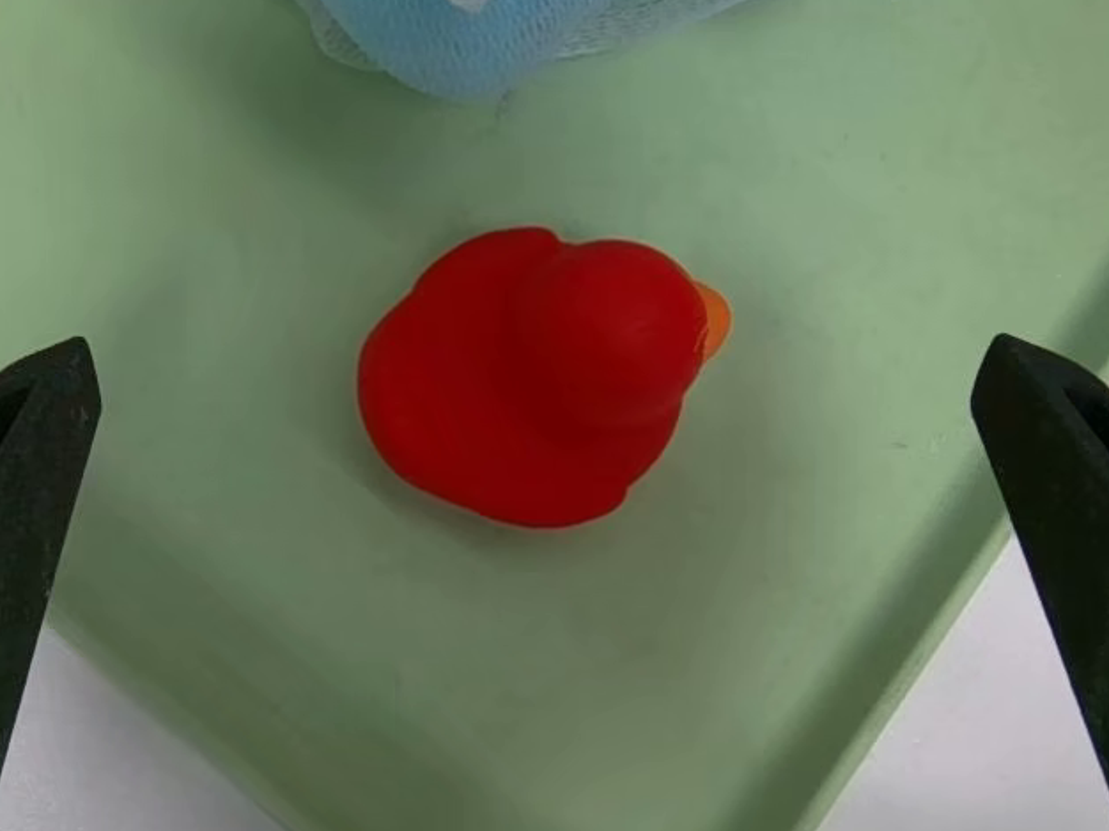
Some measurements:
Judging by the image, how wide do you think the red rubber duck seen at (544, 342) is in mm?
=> Around 45mm.
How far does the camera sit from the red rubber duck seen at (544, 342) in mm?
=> Around 158mm.
